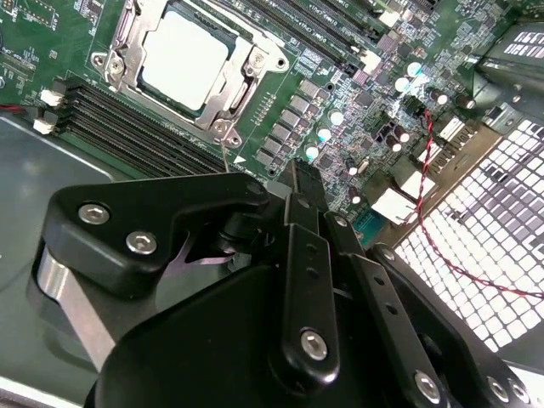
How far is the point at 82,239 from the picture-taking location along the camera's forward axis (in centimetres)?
6.7

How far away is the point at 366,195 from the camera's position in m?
0.22

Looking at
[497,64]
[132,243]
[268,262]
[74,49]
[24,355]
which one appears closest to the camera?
[132,243]

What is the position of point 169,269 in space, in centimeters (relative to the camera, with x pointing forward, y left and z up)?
(9.3, 2.8, -1.9)

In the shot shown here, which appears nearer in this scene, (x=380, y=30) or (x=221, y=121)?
(x=380, y=30)

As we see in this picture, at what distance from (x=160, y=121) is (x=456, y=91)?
0.18 metres

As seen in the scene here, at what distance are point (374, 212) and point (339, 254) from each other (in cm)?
13.6

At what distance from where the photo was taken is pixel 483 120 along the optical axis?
183 millimetres

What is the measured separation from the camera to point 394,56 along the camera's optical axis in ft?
0.62

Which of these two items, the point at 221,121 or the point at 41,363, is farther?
the point at 221,121

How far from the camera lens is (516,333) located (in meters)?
0.12

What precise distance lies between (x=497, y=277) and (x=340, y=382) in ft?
0.35

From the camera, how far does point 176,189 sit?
3.73 inches

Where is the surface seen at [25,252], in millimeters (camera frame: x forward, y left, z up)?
(156, 115, -24)

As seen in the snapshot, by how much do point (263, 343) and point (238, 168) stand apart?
0.560 ft

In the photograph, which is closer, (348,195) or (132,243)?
(132,243)

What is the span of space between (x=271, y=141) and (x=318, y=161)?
1.37 inches

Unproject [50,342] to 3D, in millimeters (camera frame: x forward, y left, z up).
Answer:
(132, 88, -56)

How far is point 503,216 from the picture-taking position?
15.0cm

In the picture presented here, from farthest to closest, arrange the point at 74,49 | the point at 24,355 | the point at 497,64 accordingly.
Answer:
the point at 74,49 > the point at 497,64 > the point at 24,355

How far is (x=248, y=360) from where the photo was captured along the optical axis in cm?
6.3

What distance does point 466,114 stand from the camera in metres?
0.20

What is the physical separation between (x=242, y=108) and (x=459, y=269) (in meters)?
0.14
